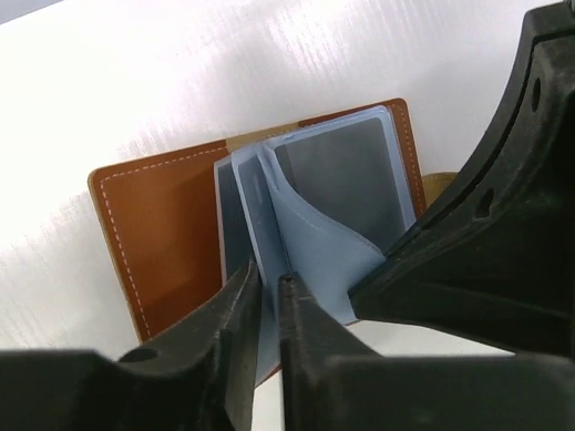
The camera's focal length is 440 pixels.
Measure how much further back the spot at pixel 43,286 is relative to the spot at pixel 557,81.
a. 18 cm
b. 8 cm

b

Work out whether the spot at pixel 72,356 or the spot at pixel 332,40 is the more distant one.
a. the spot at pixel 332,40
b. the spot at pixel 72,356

a

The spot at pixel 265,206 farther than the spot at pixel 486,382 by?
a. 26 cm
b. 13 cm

b

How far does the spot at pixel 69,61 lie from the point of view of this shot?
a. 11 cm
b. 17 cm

b

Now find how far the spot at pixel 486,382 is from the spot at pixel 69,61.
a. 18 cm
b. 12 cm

a

